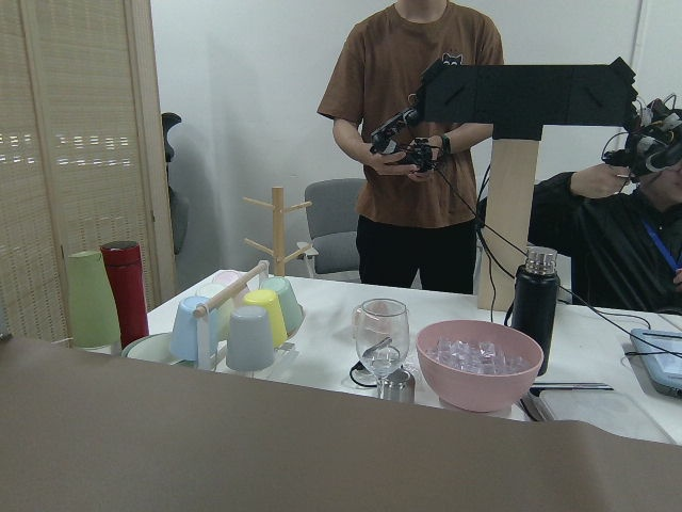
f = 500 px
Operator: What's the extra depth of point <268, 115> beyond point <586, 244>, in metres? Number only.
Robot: 1.055
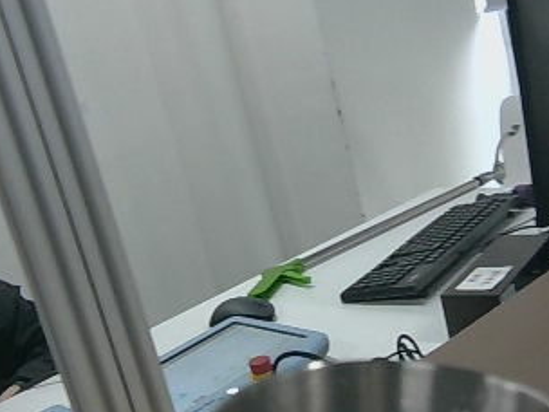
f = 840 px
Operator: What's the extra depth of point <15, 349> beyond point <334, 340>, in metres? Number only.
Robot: 0.348
